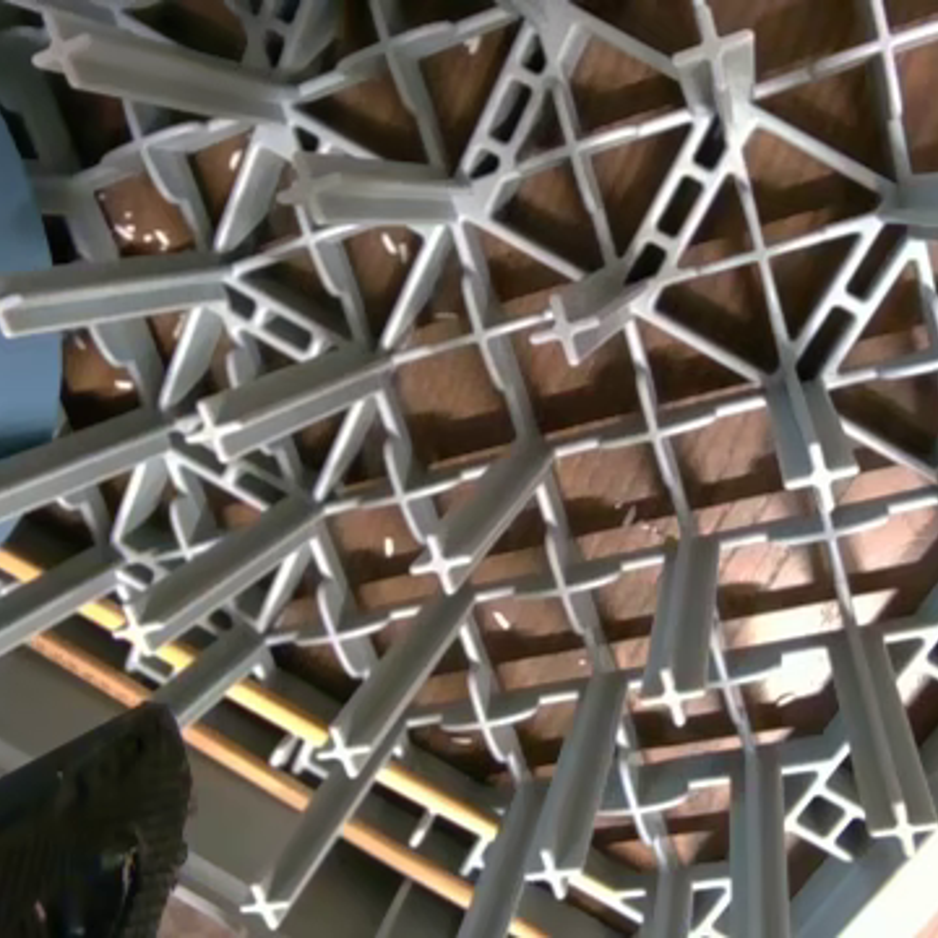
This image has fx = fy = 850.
### left/right distance from the fingertips to the rack at pixel (673, 626)
2.1 cm to the right, more or less.

### Find the distance between the rack at pixel (673, 626) and the camera.
I'd estimate 21.4 cm.

